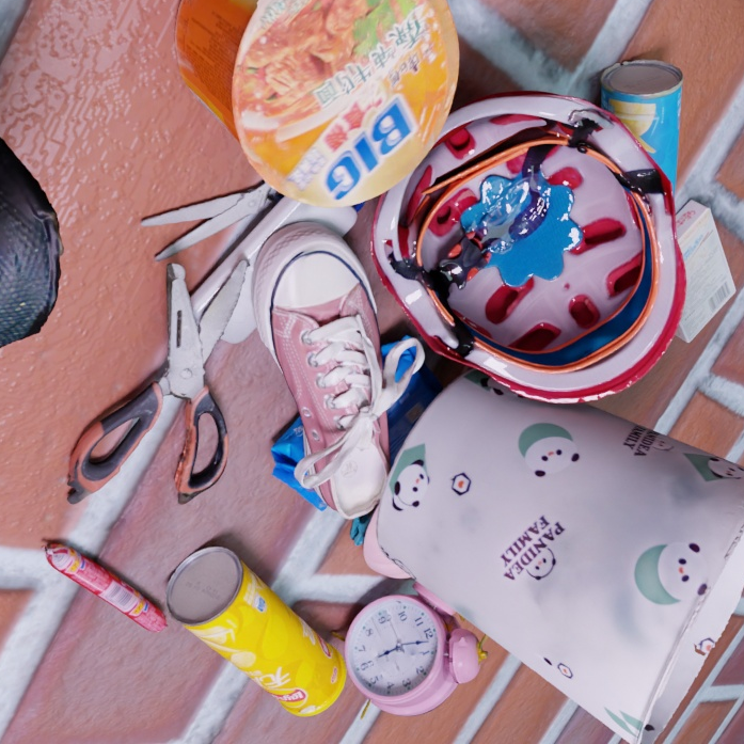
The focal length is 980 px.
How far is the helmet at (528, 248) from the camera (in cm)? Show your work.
Opposite edges: (370, 250), (681, 252)
Real size parallel to the image plane ≈ 23.6 cm
Apparent size = sqrt((681 - 370)^2 + (252 - 250)^2) = 311 px
Depth = focal length * real size / apparent size = 980 * 23.6 / 311 = 74.4 cm
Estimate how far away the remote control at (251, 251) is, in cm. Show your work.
Opposite edges: (347, 207), (222, 340)
Real size parallel to the image plane ≈ 12.9 cm
Apparent size = sqrt((347 - 222)^2 + (340 - 207)^2) = 183 px
Depth = focal length * real size / apparent size = 980 * 12.9 / 183 = 69.1 cm
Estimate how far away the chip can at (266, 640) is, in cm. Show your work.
Opposite edges: (180, 563), (331, 704)
Real size parallel to the image plane ≈ 18.3 cm
Apparent size = sqrt((331 - 180)^2 + (704 - 563)^2) = 207 px
Depth = focal length * real size / apparent size = 980 * 18.3 / 207 = 86.6 cm
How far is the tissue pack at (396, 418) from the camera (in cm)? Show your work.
Opposite edges: (288, 486), (430, 369)
Real size parallel to the image plane ≈ 15.5 cm
Apparent size = sqrt((430 - 288)^2 + (486 - 369)^2) = 184 px
Depth = focal length * real size / apparent size = 980 * 15.5 / 184 = 82.6 cm
